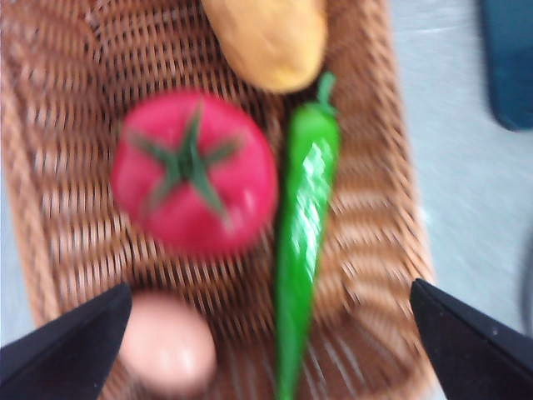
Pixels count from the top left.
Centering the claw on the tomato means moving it 0.036 metres left and 0.023 metres up.
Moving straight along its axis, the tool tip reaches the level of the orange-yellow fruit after 0.100 metres.
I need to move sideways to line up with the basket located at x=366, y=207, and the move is 0.052 metres right.
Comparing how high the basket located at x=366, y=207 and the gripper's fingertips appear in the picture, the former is higher.
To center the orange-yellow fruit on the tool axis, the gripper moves 0.003 metres left and 0.079 metres up.
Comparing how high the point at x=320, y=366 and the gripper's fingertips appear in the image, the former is lower.
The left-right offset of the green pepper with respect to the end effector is 0.016 metres right.
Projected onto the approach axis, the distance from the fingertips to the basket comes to 0.093 metres.
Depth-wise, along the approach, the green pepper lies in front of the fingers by 0.090 metres.
